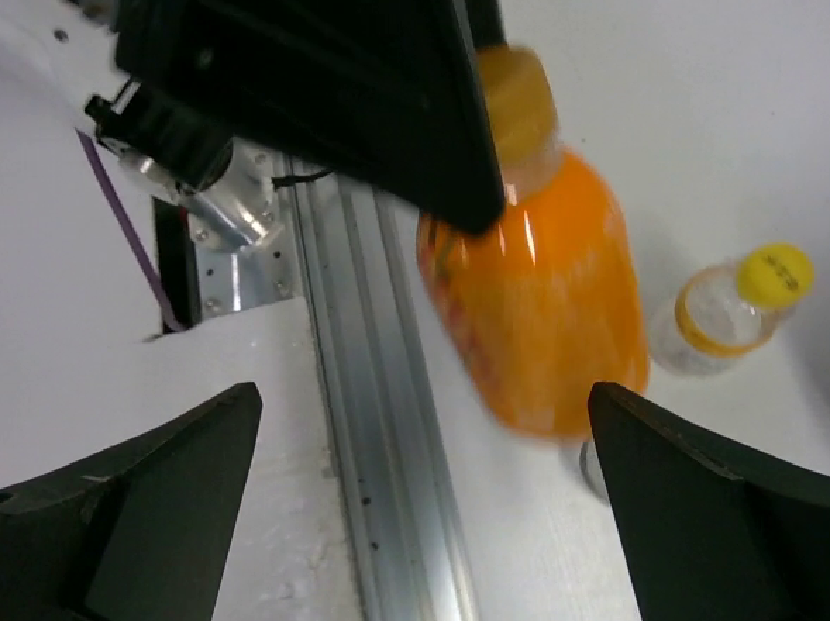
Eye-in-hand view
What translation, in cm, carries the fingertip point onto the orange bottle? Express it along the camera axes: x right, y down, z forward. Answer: (2.8, -2.7, -0.8)
